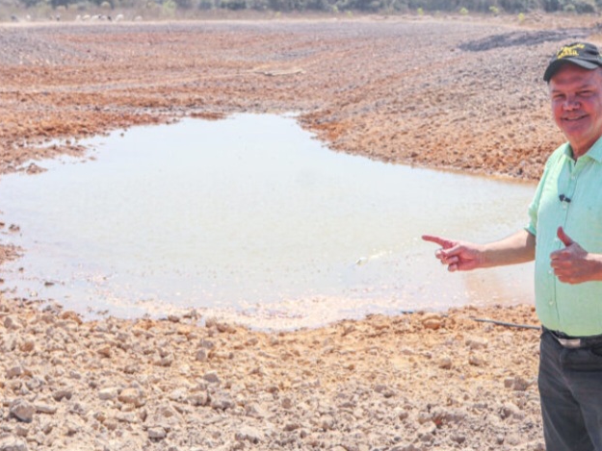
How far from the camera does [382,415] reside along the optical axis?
5.18 metres

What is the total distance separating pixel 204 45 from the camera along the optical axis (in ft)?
118

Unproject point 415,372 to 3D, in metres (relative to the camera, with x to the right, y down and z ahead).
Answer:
(0.70, 0.90, 6.09)

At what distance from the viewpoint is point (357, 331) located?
7.50 m

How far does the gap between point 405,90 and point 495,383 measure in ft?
49.7

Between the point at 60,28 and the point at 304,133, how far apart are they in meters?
25.4

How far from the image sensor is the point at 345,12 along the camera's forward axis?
5759 centimetres

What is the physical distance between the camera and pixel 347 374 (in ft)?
20.1

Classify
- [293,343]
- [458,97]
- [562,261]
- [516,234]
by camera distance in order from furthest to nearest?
[458,97]
[293,343]
[516,234]
[562,261]

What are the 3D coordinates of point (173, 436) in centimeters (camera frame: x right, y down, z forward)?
(-62, 104, 497)

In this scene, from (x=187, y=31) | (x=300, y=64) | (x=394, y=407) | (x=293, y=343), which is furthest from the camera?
(x=187, y=31)

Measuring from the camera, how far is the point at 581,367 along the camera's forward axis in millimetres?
2922

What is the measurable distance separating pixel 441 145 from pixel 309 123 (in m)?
4.40

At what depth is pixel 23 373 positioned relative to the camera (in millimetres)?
5844

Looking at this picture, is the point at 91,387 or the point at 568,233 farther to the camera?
the point at 91,387

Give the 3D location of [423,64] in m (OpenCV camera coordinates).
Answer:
(2.93, -3.85, 23.94)

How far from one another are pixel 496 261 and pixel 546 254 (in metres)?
0.35

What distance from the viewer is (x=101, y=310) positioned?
329 inches

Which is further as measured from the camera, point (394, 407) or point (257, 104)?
point (257, 104)

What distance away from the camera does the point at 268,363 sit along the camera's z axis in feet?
21.1

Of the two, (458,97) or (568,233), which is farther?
(458,97)

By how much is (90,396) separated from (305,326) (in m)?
2.69

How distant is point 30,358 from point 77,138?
11.7m
